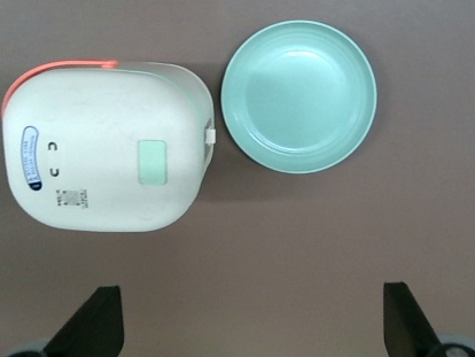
In the image, the sideways direction away from the cooker for the gripper is right.
Looking at the button, you'd find the gripper off to the right in this shot.
